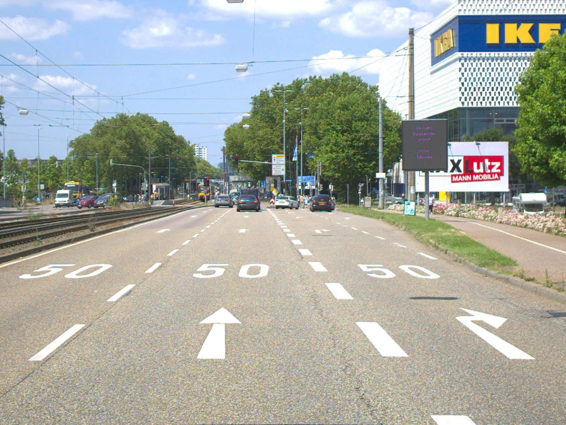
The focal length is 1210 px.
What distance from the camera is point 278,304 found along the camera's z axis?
56.3 feet

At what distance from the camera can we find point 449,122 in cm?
6482

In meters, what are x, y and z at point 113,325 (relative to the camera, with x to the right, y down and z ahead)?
(-2.01, 1.33, 14.36)

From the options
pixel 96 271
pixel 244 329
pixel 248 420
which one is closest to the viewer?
pixel 248 420

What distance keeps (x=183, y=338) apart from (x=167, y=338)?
0.19 metres

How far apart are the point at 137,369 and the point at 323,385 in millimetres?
1926

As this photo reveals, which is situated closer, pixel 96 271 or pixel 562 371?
pixel 562 371

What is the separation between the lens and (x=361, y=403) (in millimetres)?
9253

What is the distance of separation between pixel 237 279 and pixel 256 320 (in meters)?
6.85

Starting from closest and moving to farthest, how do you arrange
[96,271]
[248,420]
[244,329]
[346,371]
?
1. [248,420]
2. [346,371]
3. [244,329]
4. [96,271]

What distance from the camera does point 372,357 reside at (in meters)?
11.6

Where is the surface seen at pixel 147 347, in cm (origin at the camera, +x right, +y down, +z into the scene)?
(-139, 137, 1247)

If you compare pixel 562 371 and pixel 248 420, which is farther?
pixel 562 371

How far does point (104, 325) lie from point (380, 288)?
6662 mm

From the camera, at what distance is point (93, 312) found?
1594 centimetres

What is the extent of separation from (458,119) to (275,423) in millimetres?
57462

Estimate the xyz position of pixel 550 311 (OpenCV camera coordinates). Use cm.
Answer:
(362, 132, 1639)

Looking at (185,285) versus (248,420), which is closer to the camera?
(248,420)

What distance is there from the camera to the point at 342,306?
1685 centimetres

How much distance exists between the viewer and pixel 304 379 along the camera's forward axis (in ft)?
33.7

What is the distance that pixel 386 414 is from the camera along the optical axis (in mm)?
8681

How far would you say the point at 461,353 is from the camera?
39.6ft

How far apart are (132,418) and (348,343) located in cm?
460
